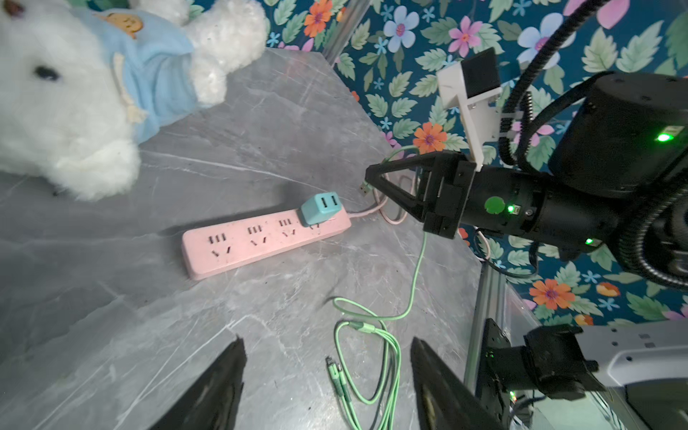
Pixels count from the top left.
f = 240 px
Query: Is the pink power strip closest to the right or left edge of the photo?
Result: Left.
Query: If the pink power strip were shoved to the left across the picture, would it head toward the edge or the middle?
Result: The edge.
